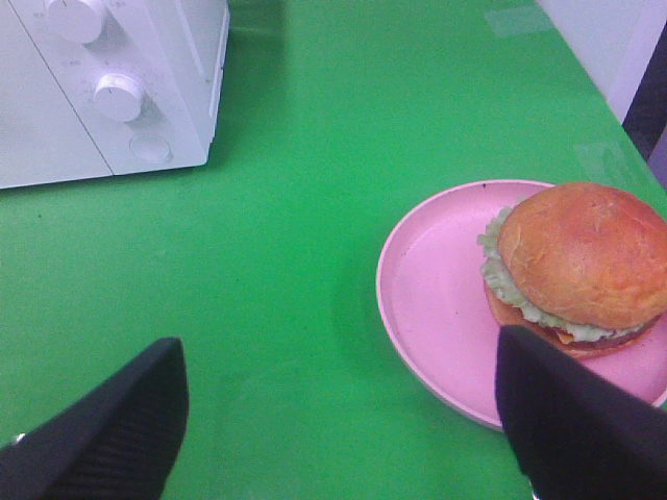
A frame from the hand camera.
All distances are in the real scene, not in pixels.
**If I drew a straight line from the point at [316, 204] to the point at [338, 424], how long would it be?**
19.6 centimetres.

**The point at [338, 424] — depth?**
35.0 centimetres.

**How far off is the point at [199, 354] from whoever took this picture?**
38.7 centimetres.

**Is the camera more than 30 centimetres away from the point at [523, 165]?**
Yes.

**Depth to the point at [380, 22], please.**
65.1 centimetres.

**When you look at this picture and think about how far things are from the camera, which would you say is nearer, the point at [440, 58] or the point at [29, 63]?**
The point at [29, 63].

